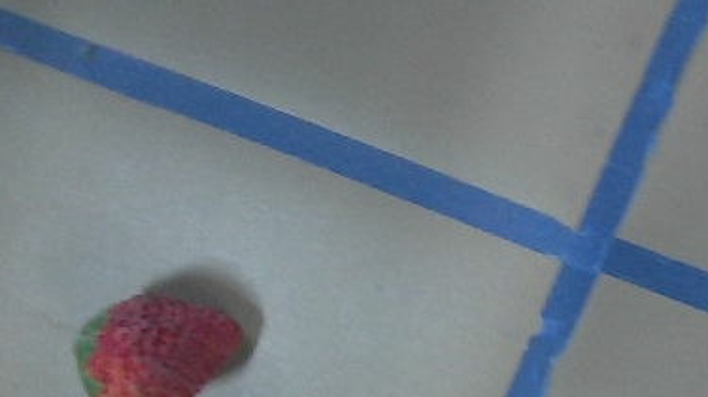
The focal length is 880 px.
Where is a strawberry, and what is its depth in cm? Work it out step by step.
Pixel: (148, 354)
Opposite edges: (75, 348), (228, 362)
Apparent size = √((228 − 75)² + (362 − 348)²) = 154 px
Real size ≈ 3.7 cm
Distance from the camera = focal length × real size / apparent size = 880 × 3.7 / 154 = 21.1 cm
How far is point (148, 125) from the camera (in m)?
0.225
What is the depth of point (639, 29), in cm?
20.7
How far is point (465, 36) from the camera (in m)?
0.211
